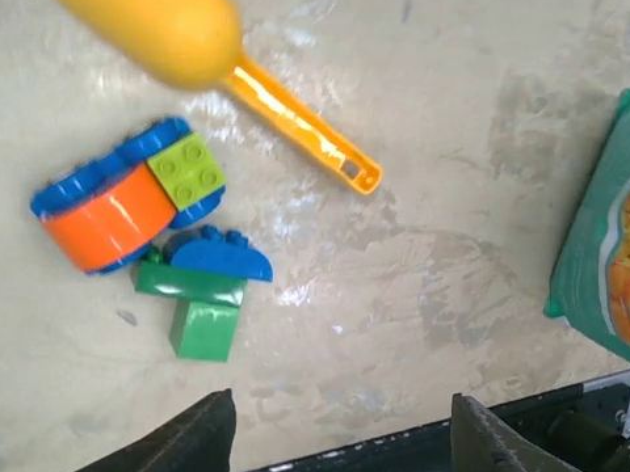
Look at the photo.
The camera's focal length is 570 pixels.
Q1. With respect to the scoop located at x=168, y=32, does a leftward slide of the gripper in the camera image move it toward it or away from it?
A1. toward it

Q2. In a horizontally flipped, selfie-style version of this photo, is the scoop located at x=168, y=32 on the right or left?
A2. right

